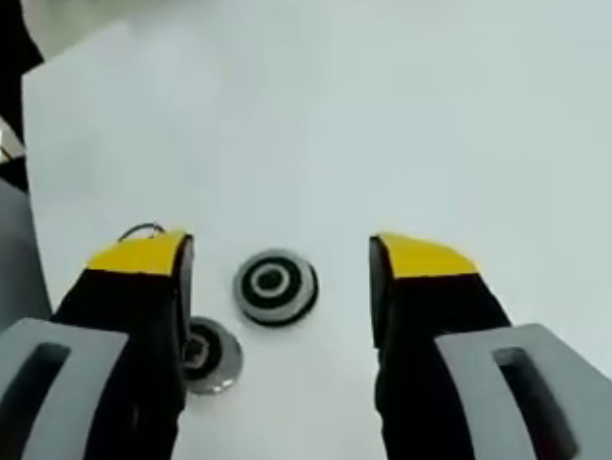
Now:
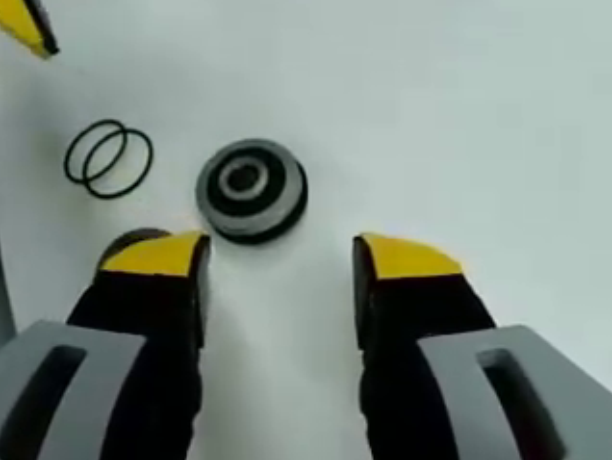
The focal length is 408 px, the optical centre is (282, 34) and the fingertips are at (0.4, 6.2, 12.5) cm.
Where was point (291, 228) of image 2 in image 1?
[307, 313]
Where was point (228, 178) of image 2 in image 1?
[257, 280]
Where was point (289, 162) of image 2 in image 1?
[304, 267]
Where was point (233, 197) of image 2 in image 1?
[262, 294]
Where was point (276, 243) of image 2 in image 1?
[297, 324]
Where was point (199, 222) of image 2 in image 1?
[234, 310]
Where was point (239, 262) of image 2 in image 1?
[266, 341]
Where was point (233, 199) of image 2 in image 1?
[263, 296]
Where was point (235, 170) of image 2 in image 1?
[263, 274]
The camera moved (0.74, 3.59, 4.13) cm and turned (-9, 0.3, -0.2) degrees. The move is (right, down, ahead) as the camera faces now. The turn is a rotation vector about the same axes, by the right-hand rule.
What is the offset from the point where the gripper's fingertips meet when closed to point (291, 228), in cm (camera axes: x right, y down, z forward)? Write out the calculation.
In image 1: (307, 313)
Lens distortion: too large to triangulate
Estimated depth ≈ 14.6 cm
Right of the camera ≈ 0.4 cm
Down from the camera ≈ 7.5 cm
From the fingertips = (right, down, depth) − fingertips = (0.4, 7.5, 14.6) − (0.4, 6.2, 12.5) = (0.0, 1.3, 2.1) cm
Between the fingers? no
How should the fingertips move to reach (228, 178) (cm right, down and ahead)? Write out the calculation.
In image 1: (257, 280)
Lens distortion: large, but it mostly cancels out here
Corrected for the turn = (257, 280) rotated by (9, -0.3, 0.2) degrees = (256, 200)
Shift in x = 256 − 228 = 28 px
Pixels from centre = 256 − 282 = -26 px
Depth = (focal length × move right − pixels from centre × move ahead) / shift = (408 × 0.74 − (-26) × 4.13) / 28 = (301.92 − (-107.38)) / 28 = 409.3 / 28 = 14.6 cm
Right of the camera ≈ -2.0 cm
Down from the camera ≈ 5.4 cm
From the fingertips = (right, down, depth) − fingertips = (-2.0, 5.4, 14.6) − (0.4, 6.2, 12.5) = (-2.4, -0.8, 2.1) cm
Between the fingers? no
